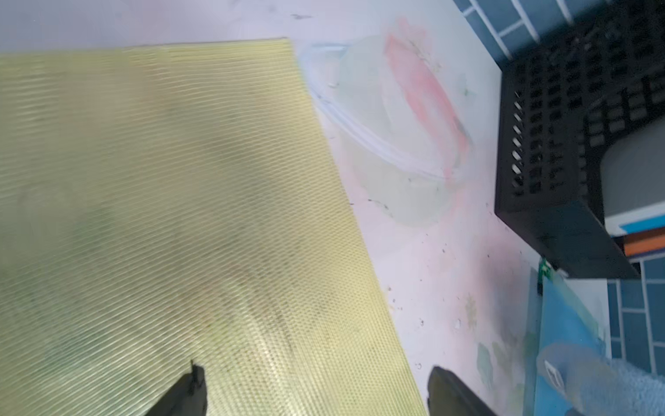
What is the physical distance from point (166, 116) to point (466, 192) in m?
0.332

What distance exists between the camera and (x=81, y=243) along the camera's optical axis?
5.47 inches

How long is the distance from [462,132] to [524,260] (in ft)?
0.659

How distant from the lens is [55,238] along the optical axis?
13.3cm

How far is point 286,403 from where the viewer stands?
19.1cm

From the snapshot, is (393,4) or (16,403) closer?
(16,403)

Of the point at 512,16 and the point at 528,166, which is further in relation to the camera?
the point at 512,16

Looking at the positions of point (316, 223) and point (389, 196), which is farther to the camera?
point (389, 196)

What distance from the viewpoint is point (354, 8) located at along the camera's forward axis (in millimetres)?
299

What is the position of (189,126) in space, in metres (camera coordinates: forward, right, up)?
(0.180, -0.091, 0.047)

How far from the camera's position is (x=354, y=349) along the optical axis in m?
0.231

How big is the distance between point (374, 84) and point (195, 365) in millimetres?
268

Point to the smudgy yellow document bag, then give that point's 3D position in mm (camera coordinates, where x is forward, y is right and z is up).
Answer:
(109, 200), at (149, -118, 4)

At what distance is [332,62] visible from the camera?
0.877ft

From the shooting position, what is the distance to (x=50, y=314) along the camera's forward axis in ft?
0.421

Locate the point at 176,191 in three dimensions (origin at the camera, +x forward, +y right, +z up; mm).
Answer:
(169, -93, 9)

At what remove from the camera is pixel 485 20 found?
0.471 metres

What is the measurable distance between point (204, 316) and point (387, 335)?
0.505ft
